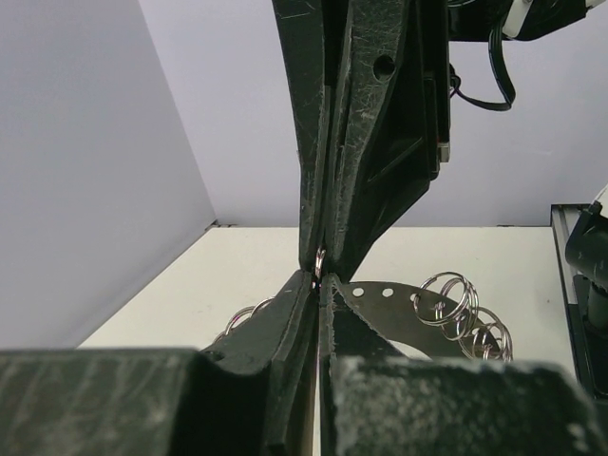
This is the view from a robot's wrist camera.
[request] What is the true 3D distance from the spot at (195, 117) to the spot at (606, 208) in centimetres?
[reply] ~77.3cm
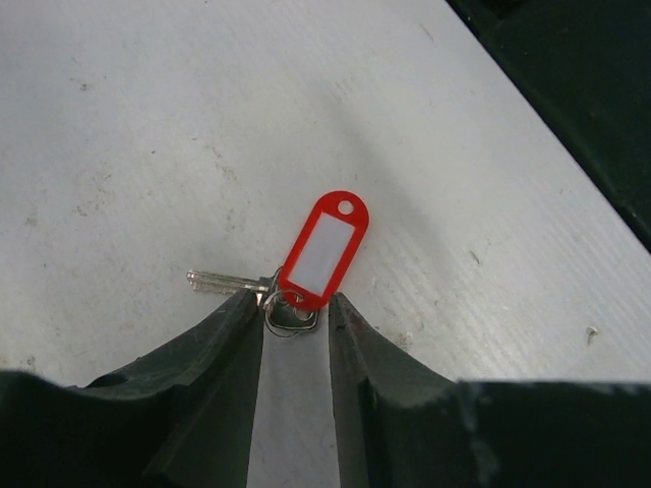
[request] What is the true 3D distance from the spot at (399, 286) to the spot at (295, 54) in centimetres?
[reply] ~10.6cm
